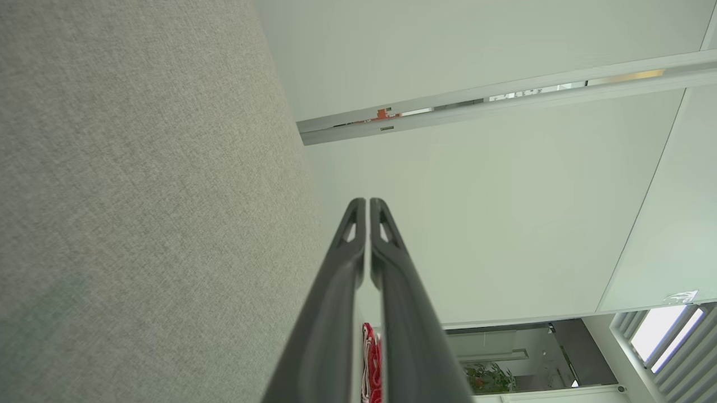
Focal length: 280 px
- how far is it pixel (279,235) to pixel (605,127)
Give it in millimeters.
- 860 millimeters
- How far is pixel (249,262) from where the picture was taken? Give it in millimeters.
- 246 millimeters
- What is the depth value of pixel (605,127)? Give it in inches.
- 27.1 inches
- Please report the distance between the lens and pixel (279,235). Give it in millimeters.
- 305 millimeters
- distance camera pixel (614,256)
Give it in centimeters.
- 93.6 centimeters
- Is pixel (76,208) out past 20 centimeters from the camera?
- nope
